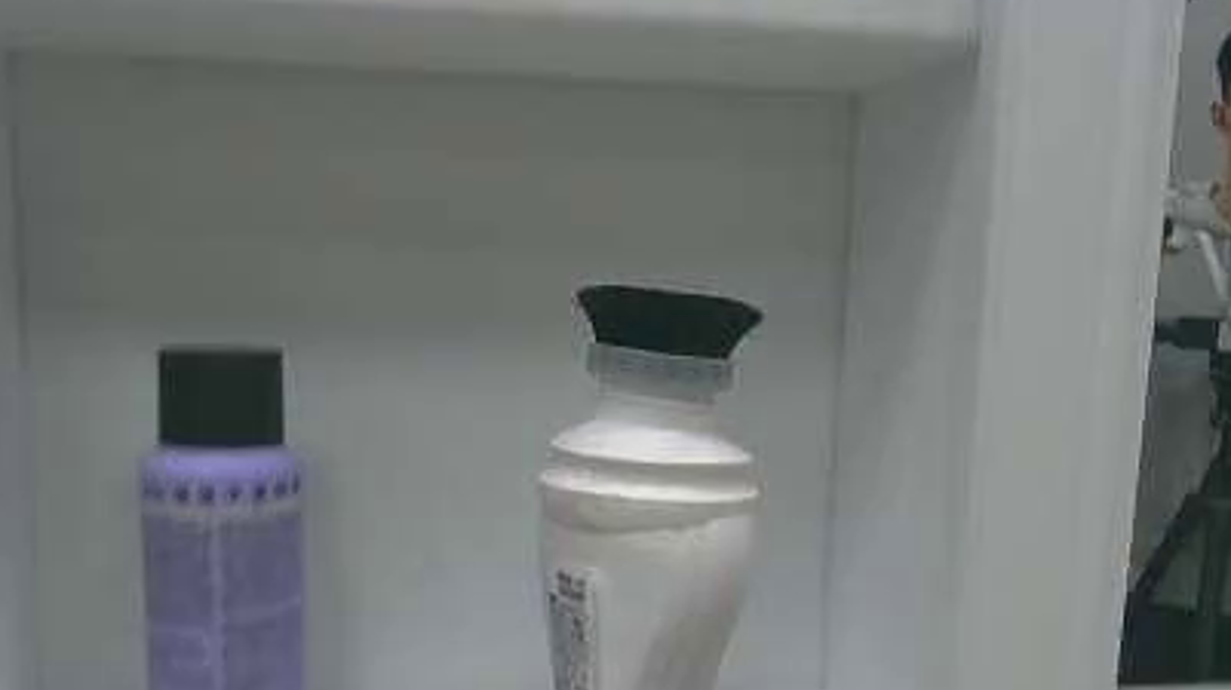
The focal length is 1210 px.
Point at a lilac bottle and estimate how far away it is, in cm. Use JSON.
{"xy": [225, 571], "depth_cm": 32.3}
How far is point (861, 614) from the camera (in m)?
0.387
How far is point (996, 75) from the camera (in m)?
0.297
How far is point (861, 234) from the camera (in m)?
0.394
